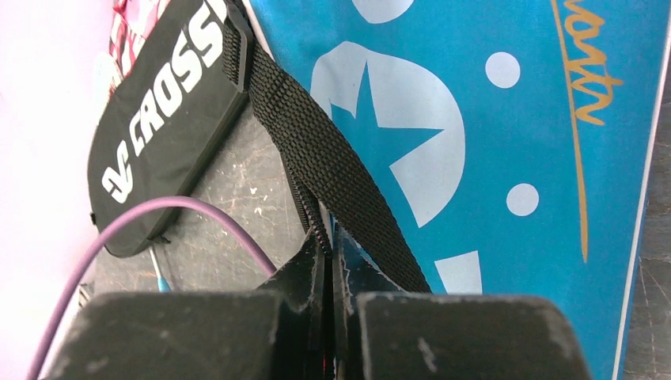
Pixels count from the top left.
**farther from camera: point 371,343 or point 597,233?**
Point 597,233.

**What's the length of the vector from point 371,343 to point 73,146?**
About 0.885 m.

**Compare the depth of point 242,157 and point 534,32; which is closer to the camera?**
Point 534,32.

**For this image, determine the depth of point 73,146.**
About 0.716 m.

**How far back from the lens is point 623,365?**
About 0.185 m.

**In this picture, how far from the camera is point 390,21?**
About 0.207 m.

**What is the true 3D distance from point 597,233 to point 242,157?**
About 0.336 m.

